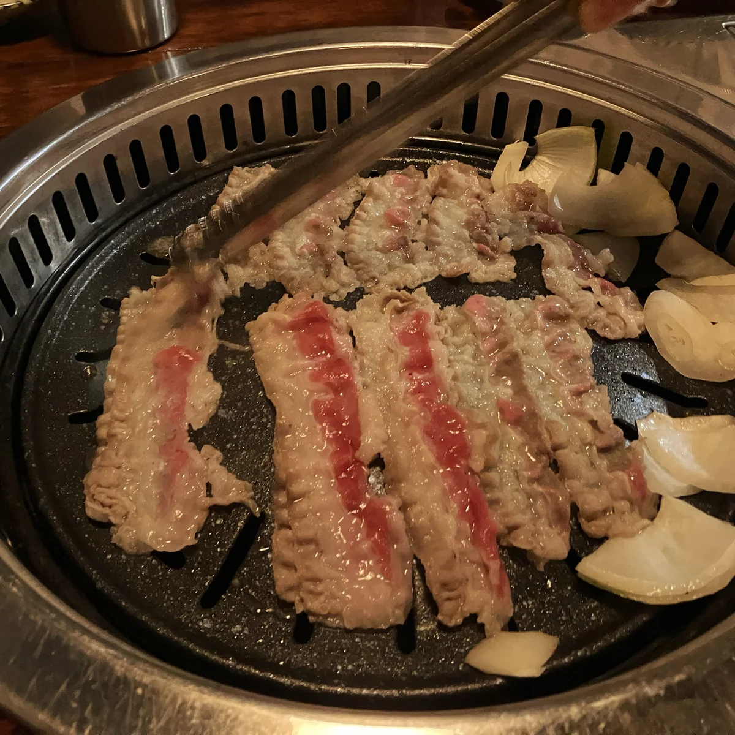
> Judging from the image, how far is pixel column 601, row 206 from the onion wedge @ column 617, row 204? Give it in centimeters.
Looks like 0.8 cm.
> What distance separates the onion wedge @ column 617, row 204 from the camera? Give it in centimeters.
Roughly 46.5 cm from the viewpoint.
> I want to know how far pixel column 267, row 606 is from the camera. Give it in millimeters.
Its depth is about 364 mm.
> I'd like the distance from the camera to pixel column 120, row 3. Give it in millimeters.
Somewhere near 515 mm.
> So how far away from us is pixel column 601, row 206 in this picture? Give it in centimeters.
About 46.9 cm.
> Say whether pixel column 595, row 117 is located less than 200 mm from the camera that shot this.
No.
